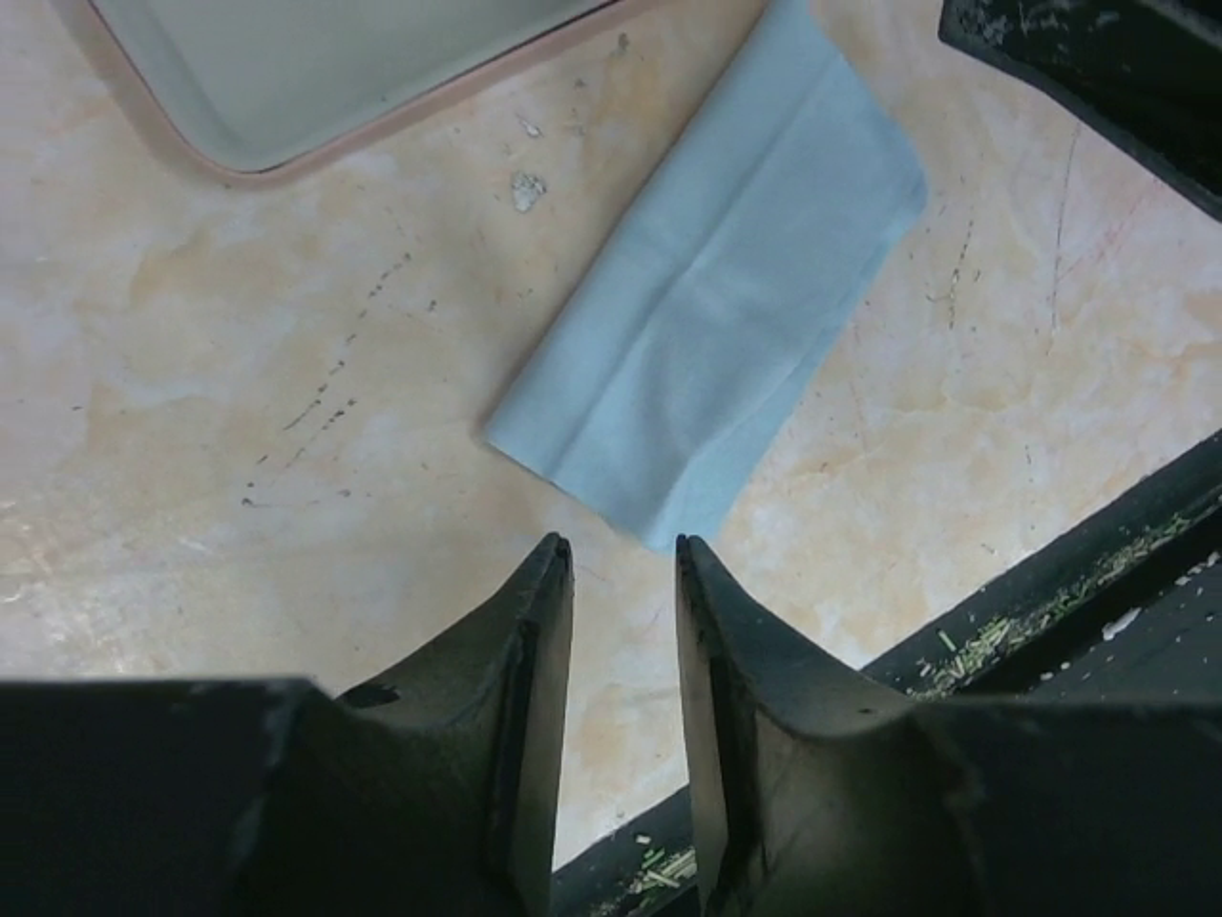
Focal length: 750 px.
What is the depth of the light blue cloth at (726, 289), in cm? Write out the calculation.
Actual span ≈ 13.8 cm
Endpoints: (585, 503), (862, 83)
Span in the image = √((862 - 585)² + (503 - 83)²) = 503 px
Depth = focal length · actual span / span in the image = 750 · 13.8 / 503 = 20.6 cm
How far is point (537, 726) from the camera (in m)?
0.092
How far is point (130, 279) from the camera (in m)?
0.156
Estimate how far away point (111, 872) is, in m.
0.029
